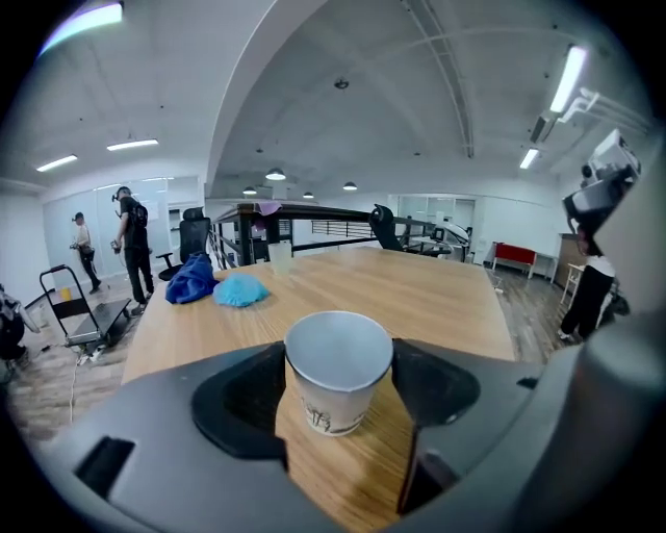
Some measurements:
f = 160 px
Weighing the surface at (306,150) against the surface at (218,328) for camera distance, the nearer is the surface at (218,328).
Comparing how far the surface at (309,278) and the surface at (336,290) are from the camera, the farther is the surface at (309,278).
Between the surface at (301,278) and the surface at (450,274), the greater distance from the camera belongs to the surface at (450,274).
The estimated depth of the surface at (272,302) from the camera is 34 cm.
